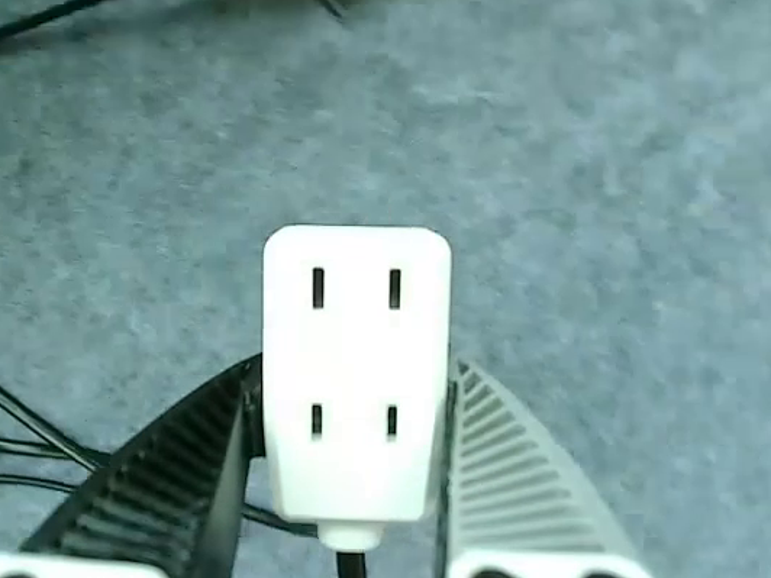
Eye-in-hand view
(1) Give me the width of the white outlet block seen at [357, 368], please.
Solution: about 3 centimetres
(2) Please tell me how long the white outlet block seen at [357, 368] is.
Solution: about 6 centimetres
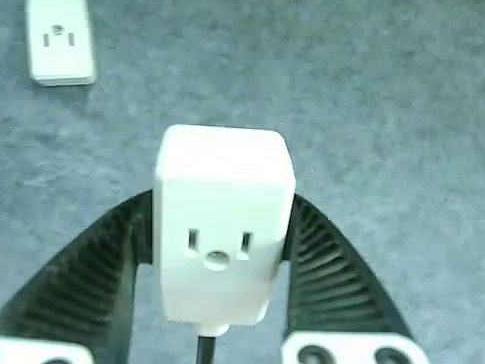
(3) Give me the width of the outlet socket seen at [222, 174], please.
Solution: about 3 centimetres
(4) Please tell me how long the outlet socket seen at [222, 174] is.
Solution: about 6 centimetres
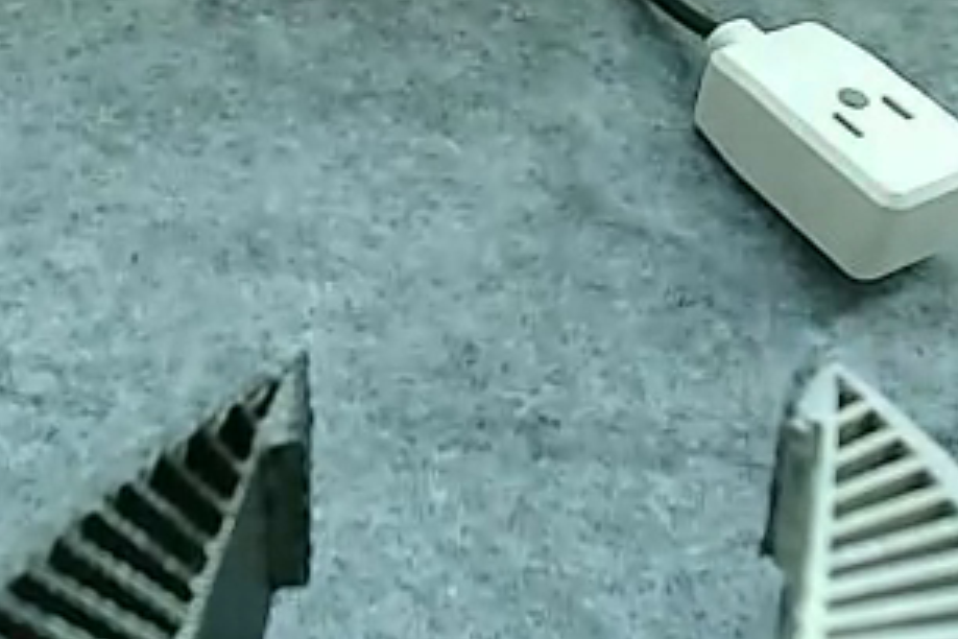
(5) Give me the width of the single outlet socket seen at [846, 148], please.
Solution: about 3 centimetres
(6) Please tell me how long the single outlet socket seen at [846, 148] is.
Solution: about 6 centimetres
